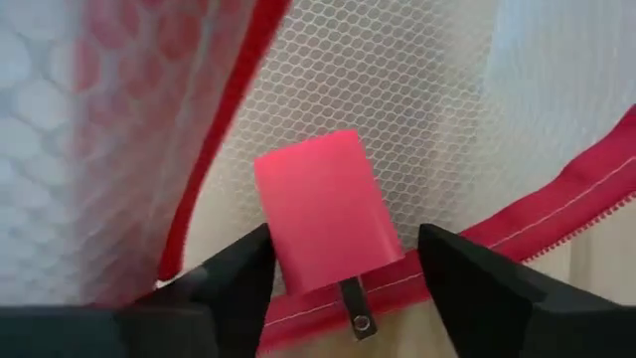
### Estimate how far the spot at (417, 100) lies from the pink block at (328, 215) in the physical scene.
6.8 cm

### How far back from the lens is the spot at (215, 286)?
6.3 cm

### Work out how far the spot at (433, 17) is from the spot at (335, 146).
8.7 cm

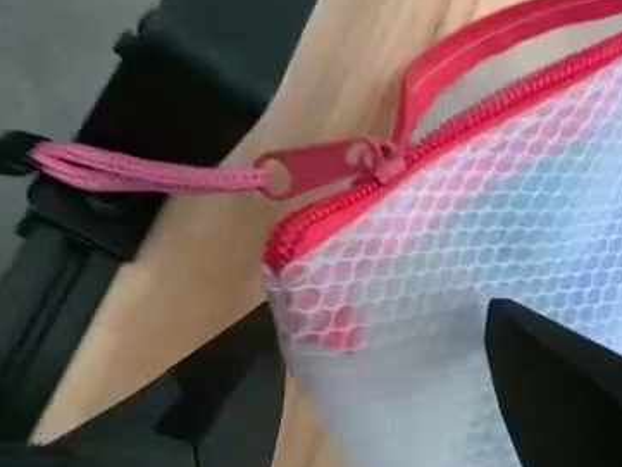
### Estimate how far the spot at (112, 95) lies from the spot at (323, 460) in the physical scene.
10.4 cm

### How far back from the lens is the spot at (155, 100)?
10.4 cm

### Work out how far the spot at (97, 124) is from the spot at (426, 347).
8.3 cm

